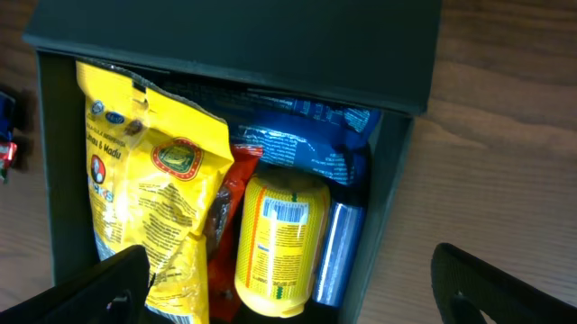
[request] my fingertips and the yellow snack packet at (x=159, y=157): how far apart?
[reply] 0.100 meters.
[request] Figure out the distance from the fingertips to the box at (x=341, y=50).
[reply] 0.097 meters.
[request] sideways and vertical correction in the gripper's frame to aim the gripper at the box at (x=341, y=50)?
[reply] Right 0.025 meters / up 0.061 meters.
